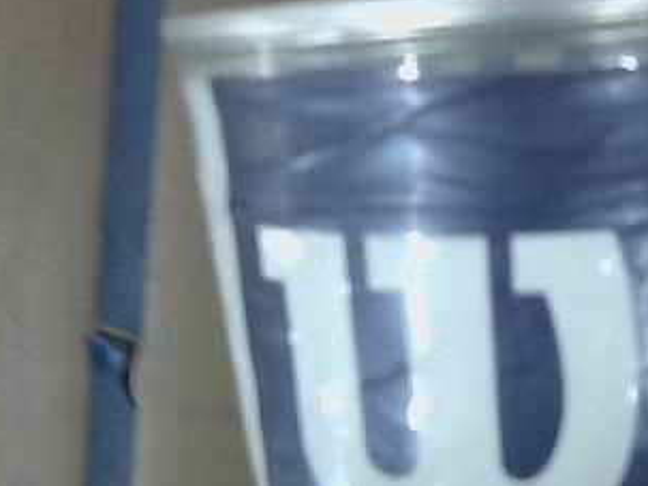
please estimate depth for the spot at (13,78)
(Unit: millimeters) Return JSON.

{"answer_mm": 203}

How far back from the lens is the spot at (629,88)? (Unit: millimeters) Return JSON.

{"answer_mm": 84}

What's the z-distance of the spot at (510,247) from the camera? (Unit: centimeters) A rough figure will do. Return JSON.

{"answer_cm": 9}

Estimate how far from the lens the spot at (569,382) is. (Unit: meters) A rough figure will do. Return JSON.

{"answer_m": 0.09}

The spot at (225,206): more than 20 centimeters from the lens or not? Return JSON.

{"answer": false}

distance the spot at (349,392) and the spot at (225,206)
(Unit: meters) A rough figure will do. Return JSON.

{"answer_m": 0.02}

